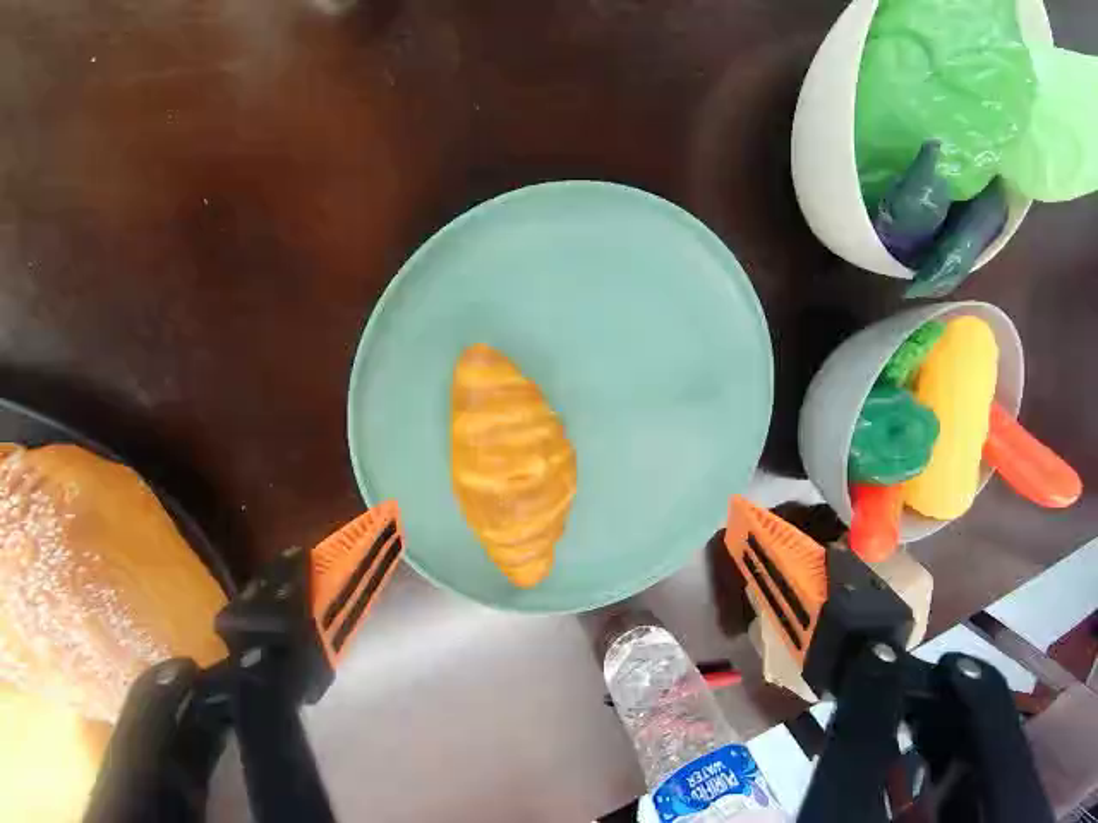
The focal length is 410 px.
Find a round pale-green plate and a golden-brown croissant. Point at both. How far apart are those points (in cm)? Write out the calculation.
Round pale-green plate: at (661, 343), depth ≈ 24.9 cm
Golden-brown croissant: at (513, 465), depth ≈ 20.2 cm
Offset across the image ≈ 10.8 cm
Depth offset = 24.9 − 20.2 = 4.7 cm
Distance = √(offset across the image² + depth offset²) = √(10.8² + 4.7²) = 11.8 cm
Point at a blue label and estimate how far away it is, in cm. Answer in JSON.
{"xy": [705, 787], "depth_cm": 21.2}
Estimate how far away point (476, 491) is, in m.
0.203
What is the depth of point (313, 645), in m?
0.087
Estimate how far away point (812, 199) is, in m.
0.225
